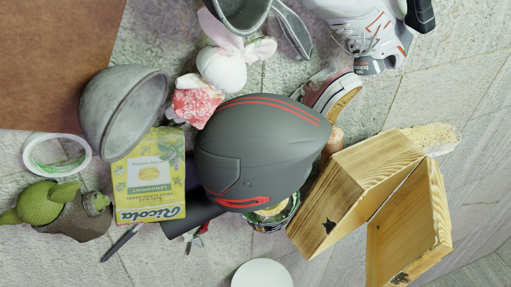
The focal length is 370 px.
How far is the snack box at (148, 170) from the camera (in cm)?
61.6
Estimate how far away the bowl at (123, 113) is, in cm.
49.2
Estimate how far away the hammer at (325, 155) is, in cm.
80.4
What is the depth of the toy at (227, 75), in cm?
53.4
